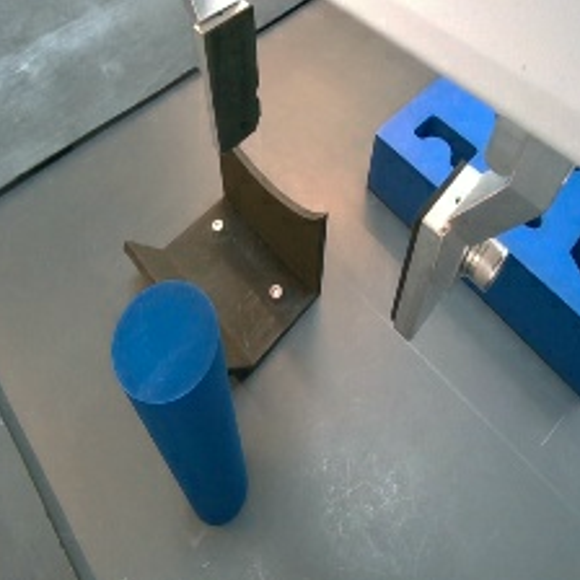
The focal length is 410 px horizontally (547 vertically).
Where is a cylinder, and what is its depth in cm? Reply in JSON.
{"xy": [169, 358], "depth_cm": 15.0}
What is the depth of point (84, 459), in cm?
28.3
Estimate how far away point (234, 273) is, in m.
0.347
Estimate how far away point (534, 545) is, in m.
0.262
